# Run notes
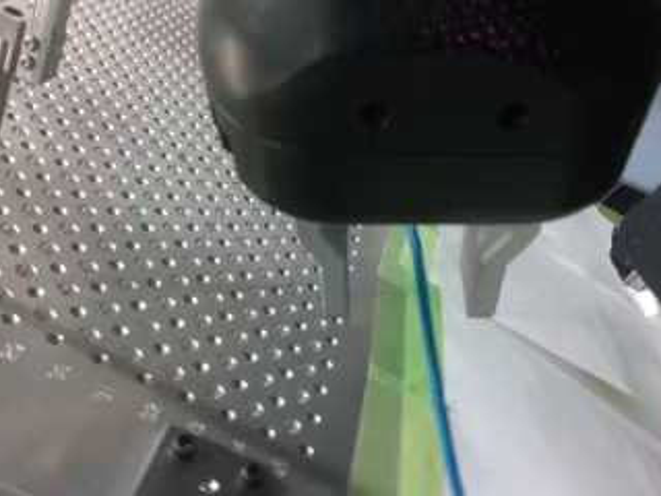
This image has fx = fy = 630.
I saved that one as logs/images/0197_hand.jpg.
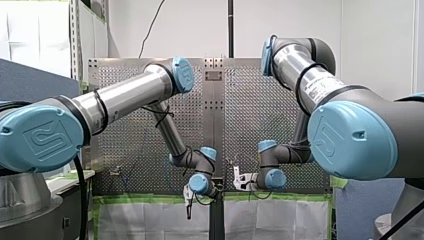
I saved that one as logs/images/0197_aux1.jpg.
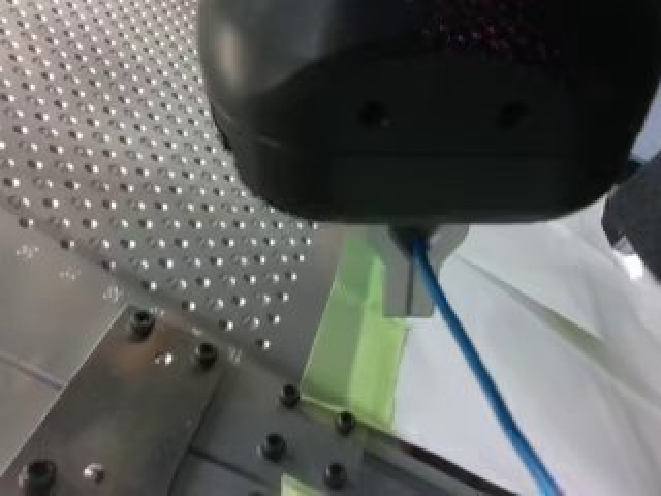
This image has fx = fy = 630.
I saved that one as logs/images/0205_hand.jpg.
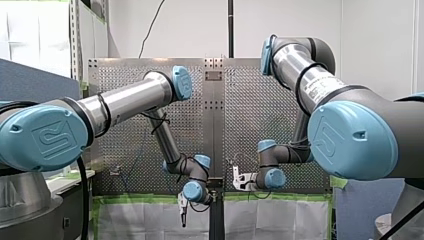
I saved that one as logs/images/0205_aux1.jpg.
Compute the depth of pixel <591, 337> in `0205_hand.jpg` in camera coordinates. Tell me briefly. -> Pixel <591, 337> in `0205_hand.jpg` sits about 51.4 cm away.
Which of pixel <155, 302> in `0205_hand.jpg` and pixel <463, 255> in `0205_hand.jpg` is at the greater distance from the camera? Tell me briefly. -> Pixel <463, 255> in `0205_hand.jpg` sits farther back.
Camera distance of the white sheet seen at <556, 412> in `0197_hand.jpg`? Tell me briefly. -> Approximately 41.7 cm.
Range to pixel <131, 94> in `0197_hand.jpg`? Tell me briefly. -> Maybe 46.8 cm.
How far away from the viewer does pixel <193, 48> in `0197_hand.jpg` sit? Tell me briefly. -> Pixel <193, 48> in `0197_hand.jpg` sits about 58.6 cm away.
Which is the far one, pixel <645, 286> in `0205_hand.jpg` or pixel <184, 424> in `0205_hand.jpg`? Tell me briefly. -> Pixel <645, 286> in `0205_hand.jpg`, it's more distant.
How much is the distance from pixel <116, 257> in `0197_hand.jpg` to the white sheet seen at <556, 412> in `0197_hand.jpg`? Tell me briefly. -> It's about 29.7 cm.
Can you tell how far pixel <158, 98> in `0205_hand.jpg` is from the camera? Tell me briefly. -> Roughly 43.0 cm.
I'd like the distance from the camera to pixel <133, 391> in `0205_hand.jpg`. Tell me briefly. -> 24.9 cm or so.
